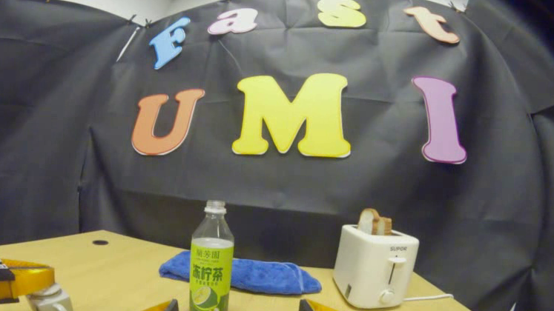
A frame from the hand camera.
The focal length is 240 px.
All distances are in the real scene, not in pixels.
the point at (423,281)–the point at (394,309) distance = 21.5 centimeters
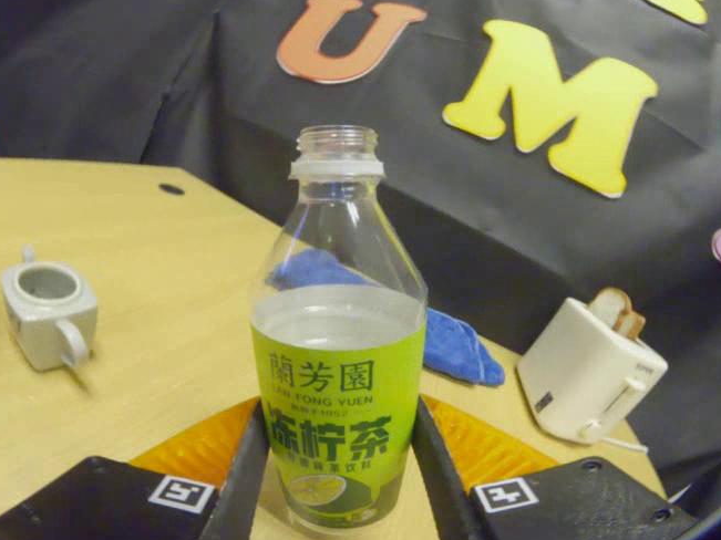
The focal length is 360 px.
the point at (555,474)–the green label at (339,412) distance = 6.9 centimeters
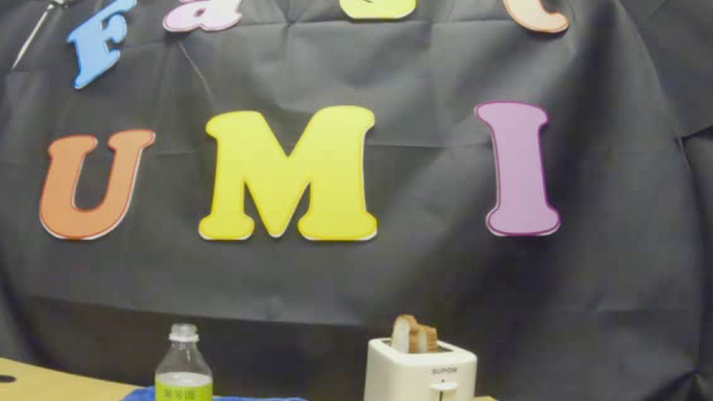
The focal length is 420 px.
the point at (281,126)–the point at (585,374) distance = 86.6 centimeters
